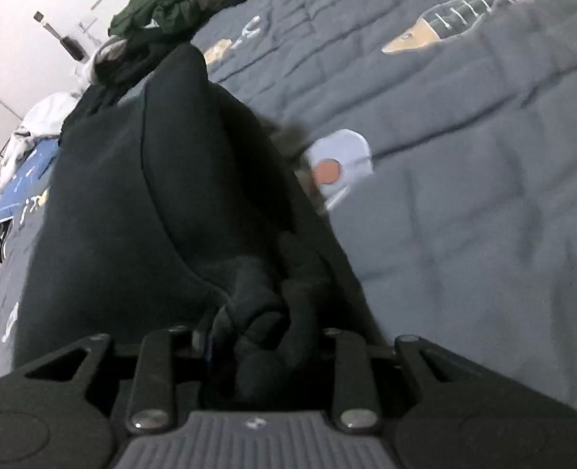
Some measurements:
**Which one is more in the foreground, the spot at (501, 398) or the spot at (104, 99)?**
The spot at (501, 398).

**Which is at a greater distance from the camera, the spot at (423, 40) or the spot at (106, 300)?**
The spot at (423, 40).

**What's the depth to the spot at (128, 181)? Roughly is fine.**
Approx. 16cm.

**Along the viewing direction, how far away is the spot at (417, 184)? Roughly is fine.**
Approx. 17cm.

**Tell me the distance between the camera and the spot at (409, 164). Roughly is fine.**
Approx. 18cm.

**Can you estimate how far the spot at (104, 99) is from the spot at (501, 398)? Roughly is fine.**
Approx. 91cm.

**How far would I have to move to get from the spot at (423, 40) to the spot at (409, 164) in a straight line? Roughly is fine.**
Approx. 12cm.

